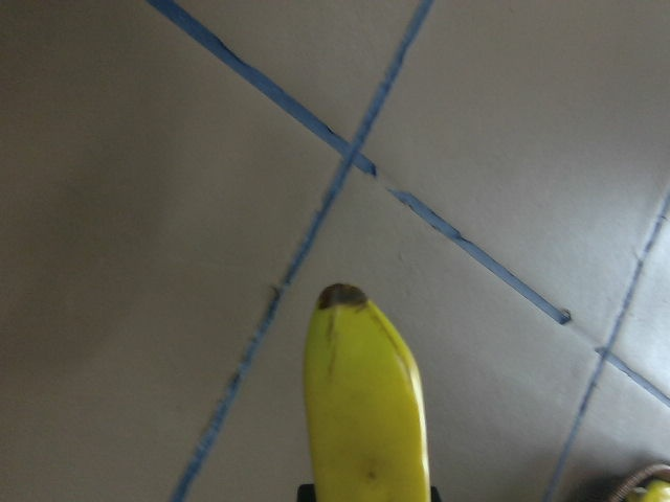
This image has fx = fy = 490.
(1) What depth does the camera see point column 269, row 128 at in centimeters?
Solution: 32 centimetres
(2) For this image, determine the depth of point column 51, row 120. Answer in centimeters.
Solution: 26 centimetres
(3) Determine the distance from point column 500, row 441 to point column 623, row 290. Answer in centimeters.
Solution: 23 centimetres
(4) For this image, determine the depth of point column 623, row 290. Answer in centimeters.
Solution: 55 centimetres
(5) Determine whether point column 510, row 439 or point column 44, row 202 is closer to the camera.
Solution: point column 44, row 202
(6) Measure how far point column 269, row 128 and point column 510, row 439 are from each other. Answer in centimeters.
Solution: 39 centimetres
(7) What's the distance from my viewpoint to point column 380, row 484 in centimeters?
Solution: 14 centimetres
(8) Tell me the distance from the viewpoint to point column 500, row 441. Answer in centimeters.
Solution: 48 centimetres
